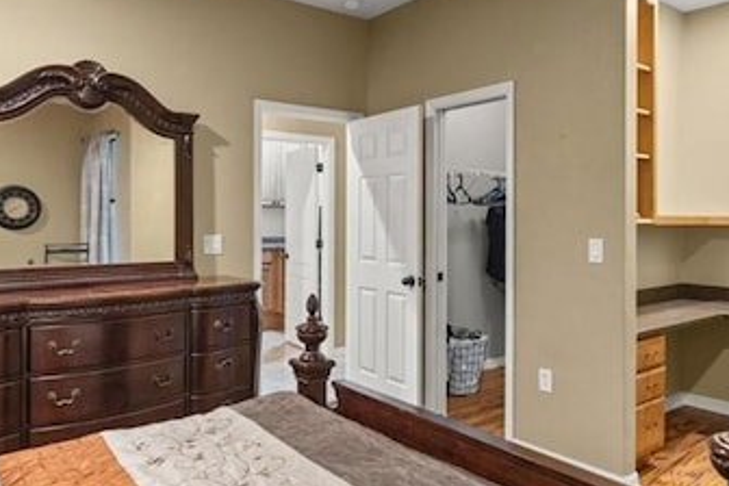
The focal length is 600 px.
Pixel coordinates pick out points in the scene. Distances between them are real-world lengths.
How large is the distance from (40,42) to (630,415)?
3540mm

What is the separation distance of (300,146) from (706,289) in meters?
3.87

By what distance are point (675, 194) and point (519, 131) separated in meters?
1.62

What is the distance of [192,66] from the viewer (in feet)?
11.9

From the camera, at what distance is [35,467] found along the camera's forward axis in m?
1.48

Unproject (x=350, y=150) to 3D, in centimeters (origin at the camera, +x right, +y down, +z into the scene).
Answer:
(-10, -69, 439)

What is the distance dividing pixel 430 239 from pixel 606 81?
147 centimetres

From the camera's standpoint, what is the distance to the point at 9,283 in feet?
9.81

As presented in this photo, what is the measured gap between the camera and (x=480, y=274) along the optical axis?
17.5ft

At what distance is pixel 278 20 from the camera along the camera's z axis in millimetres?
3971

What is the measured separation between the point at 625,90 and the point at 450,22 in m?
1.34

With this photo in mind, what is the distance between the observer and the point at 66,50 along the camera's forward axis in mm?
3175

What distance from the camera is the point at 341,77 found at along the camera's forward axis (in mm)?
4329

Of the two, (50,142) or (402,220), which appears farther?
(402,220)

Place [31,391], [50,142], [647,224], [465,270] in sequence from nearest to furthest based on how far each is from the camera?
[31,391] → [50,142] → [647,224] → [465,270]

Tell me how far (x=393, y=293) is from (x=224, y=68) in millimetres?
1837

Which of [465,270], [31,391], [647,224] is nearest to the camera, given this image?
[31,391]

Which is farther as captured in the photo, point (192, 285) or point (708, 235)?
point (708, 235)

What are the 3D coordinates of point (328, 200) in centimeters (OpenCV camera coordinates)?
(-34, -41, 559)

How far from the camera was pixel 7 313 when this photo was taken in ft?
8.28

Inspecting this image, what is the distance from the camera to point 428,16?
392 cm

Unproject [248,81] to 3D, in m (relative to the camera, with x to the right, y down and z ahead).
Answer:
(-0.76, -1.06, 3.85)

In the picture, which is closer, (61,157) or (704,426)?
(61,157)
